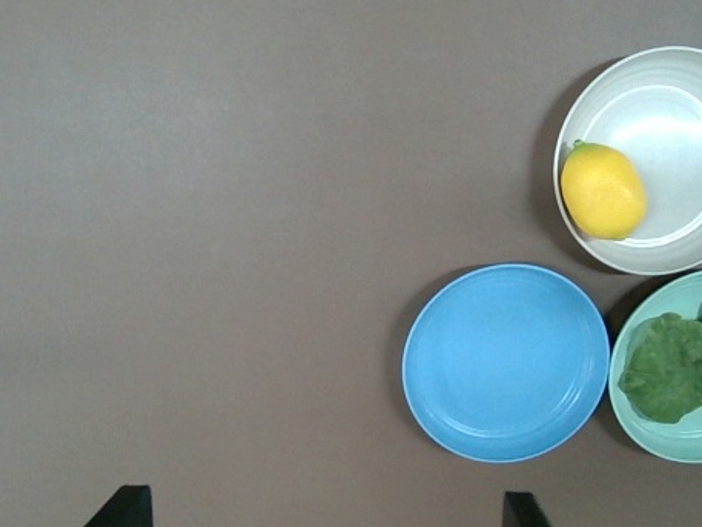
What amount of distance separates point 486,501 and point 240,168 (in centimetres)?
41.3

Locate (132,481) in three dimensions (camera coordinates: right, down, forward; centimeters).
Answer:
(-22.1, 22.1, 59.6)

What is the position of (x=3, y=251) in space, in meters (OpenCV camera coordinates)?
(-0.321, -0.011, 0.557)

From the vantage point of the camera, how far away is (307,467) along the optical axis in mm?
594

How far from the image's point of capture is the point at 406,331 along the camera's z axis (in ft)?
1.871

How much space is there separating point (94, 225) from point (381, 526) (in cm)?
41.2

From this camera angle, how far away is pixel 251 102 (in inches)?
21.07

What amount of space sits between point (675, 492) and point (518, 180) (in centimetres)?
36.9

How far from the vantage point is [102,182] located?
0.547m

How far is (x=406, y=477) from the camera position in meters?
0.596

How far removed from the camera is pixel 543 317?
55.8 centimetres

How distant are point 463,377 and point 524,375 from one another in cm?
6.0

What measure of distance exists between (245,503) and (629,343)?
41.3 centimetres

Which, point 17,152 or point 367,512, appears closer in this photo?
point 17,152

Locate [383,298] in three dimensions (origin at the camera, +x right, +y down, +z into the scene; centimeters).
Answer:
(3.1, 3.4, 56.5)

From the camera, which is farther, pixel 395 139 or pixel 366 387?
pixel 366 387

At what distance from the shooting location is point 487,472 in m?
0.595

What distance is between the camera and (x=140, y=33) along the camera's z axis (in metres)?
0.526

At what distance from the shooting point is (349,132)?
54.0cm

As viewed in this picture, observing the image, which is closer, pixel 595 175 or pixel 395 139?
pixel 595 175

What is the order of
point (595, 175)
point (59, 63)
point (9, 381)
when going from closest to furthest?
1. point (595, 175)
2. point (59, 63)
3. point (9, 381)

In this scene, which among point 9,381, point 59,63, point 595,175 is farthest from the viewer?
point 9,381

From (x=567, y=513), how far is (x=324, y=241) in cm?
38.0
